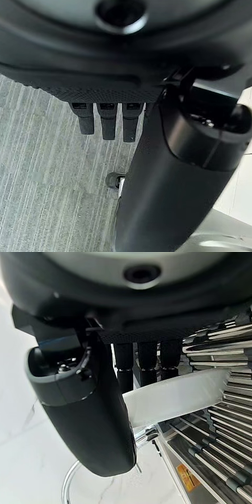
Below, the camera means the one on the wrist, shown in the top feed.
distance from camera to the point at 89,8 ... 42 mm
the point at 84,82 z-depth ... 61 mm
deeper object, the point at 20,135 vs the point at 164,83 ... the point at 20,135
the point at 32,176 depth estimate ... 561 mm
the point at 1,229 depth from viewpoint ... 538 mm
measured depth of the point at 82,110 ... 132 mm
